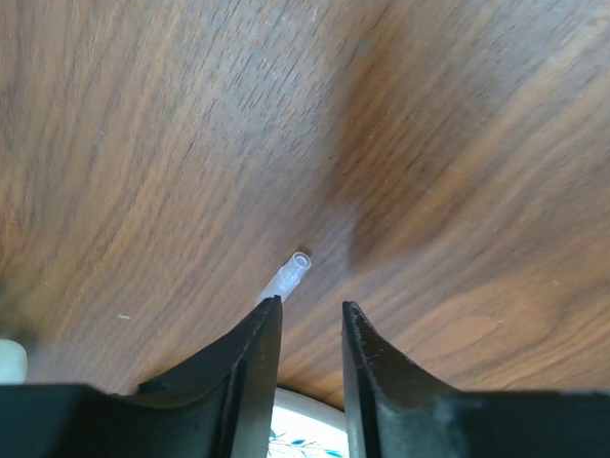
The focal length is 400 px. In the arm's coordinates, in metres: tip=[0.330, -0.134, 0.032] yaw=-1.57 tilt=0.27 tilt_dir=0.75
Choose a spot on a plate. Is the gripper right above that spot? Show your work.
Plate: at (309, 445)
Spot straight below the gripper: (320, 274)
Offset right in the image ≈ -0.007 m
Offset up in the image ≈ -0.132 m
Image right, in the arm's axes = (cos(yaw), sin(yaw)) = (cos(-1.57), sin(-1.57)) = (0.001, -1.000)
Image up, in the arm's axes = (-sin(yaw), cos(yaw)) = (1.000, 0.001)
Move = offset right · image right + offset up · image up = -0.007 · (0.001, -1.000) + (-0.132) · (1.000, 0.001) = (-0.132, 0.007) m
Goal = tip + move = (0.330, -0.134) + (-0.132, 0.007) = (0.198, -0.127) m
Distance to move = √((-0.132)² + 0.007²) = 0.132 m
Lined up (within 0.02 m)? 0.132 ≥ 0.02, so no
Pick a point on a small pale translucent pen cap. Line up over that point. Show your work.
Small pale translucent pen cap: at (290, 273)
Spot straight below the gripper: (320, 274)
Offset right in the image ≈ -0.012 m
Offset up in the image ≈ 0.001 m
Image right, in the arm's axes = (cos(yaw), sin(yaw)) = (cos(-1.57), sin(-1.57)) = (0.001, -1.000)
Image up, in the arm's axes = (-sin(yaw), cos(yaw)) = (1.000, 0.001)
Move = offset right · image right + offset up · image up = -0.012 · (0.001, -1.000) + 0.001 · (1.000, 0.001) = (0.001, 0.012) m
Goal = tip + move = (0.330, -0.134) + (0.001, 0.012) = (0.331, -0.122) m
Distance to move = √(0.001² + 0.012²) = 0.012 m
Lined up before the move (within 0.02 m)? 0.012 < 0.02, so yes
